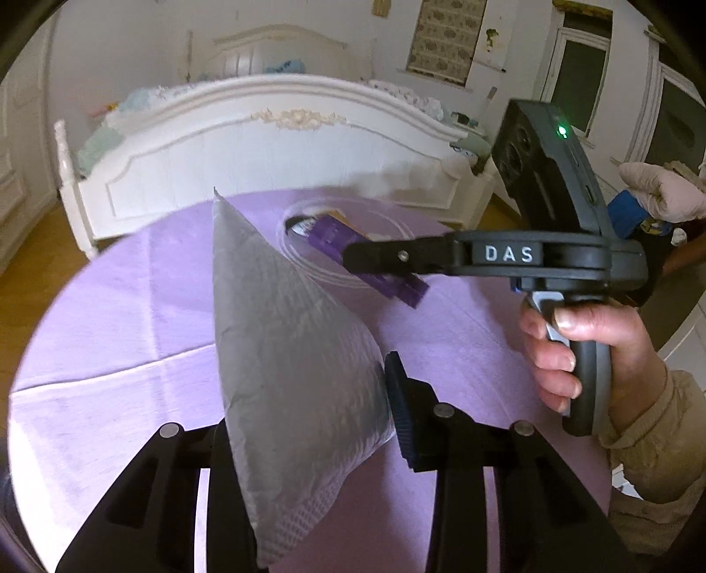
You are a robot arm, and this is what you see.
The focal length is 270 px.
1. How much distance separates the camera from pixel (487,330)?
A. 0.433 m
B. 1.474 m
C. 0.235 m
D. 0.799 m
C.
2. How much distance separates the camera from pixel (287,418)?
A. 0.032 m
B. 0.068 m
B.
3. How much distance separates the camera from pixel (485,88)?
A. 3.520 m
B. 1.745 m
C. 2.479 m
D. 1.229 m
B.
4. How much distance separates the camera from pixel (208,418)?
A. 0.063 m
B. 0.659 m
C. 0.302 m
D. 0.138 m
D.
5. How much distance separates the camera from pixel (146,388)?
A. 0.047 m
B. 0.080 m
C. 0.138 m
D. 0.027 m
C.
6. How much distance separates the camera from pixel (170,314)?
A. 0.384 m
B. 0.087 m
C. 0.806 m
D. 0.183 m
D.
